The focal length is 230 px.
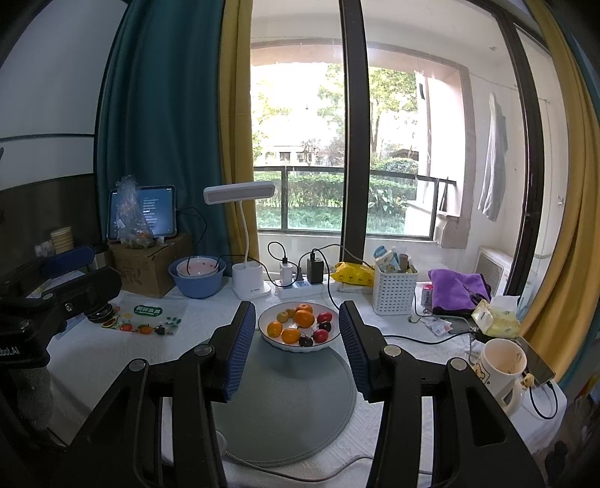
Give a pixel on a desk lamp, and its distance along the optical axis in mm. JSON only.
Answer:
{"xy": [247, 240], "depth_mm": 613}

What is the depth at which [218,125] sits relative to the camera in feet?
1.717

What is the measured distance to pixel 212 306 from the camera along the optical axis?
55.4 centimetres

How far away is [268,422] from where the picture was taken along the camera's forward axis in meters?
0.256

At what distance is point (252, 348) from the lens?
0.417 meters

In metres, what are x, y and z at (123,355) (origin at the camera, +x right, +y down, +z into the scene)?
(-0.348, 0.221, 0.330)

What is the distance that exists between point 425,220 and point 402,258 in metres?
1.882

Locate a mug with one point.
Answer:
(501,369)

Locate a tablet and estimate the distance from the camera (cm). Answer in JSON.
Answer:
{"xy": [161, 213], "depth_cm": 65.7}

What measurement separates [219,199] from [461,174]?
2.180 metres

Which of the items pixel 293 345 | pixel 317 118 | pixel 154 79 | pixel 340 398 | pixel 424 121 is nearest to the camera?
pixel 340 398

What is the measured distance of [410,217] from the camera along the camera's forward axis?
209.3cm

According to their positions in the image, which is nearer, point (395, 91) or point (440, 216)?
point (395, 91)

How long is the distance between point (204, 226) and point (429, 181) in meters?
2.088

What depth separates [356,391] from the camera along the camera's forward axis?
31.3cm

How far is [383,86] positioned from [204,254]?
2.103 meters

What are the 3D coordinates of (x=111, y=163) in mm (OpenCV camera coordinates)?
(-610, -270, 545)

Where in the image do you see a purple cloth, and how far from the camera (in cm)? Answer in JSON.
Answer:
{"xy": [457, 288], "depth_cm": 50.9}

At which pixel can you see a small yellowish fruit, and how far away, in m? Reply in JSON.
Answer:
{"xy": [283, 316], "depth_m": 0.491}

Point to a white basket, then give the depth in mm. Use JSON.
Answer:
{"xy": [393, 291], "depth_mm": 505}

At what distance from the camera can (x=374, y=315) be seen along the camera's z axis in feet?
1.739

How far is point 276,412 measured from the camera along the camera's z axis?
276 mm

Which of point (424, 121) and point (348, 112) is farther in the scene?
point (424, 121)
